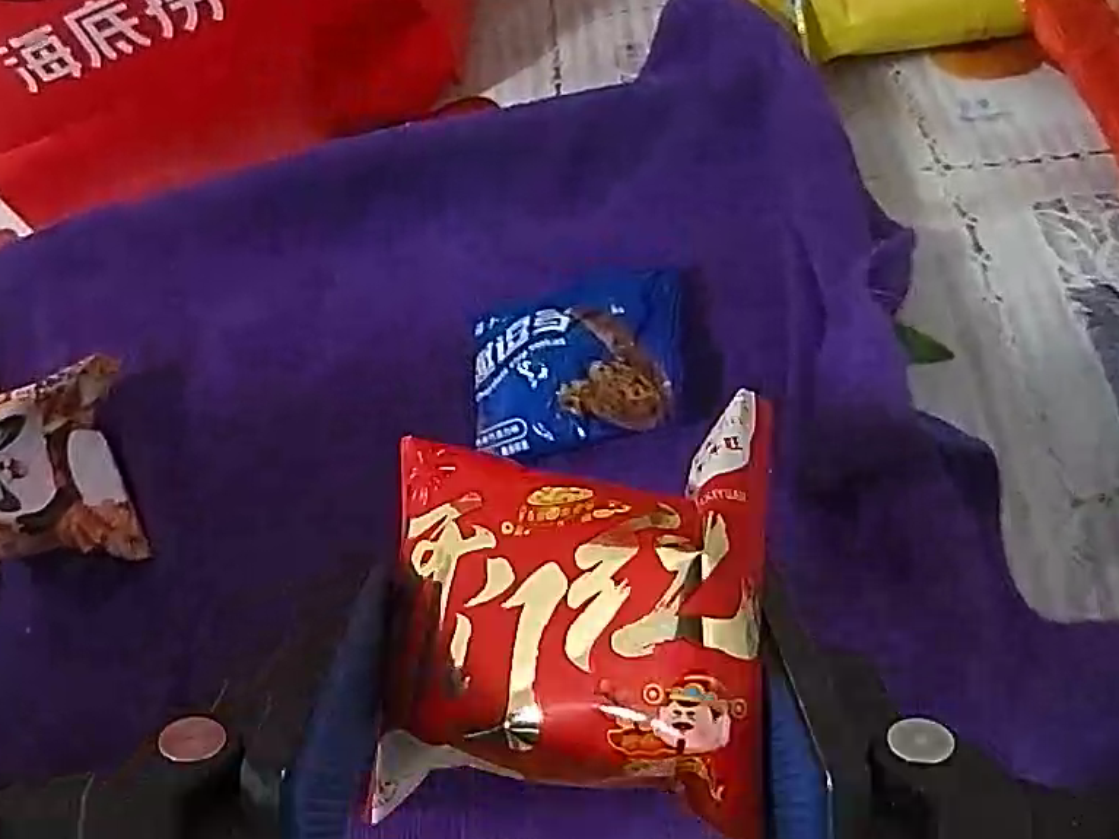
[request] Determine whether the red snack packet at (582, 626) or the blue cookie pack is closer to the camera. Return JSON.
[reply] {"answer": "red snack packet"}
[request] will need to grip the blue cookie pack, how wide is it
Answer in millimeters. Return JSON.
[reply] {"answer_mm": 56}
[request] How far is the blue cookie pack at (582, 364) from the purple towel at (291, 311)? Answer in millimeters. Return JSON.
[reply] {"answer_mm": 110}
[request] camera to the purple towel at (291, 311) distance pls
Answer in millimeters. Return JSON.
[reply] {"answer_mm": 287}
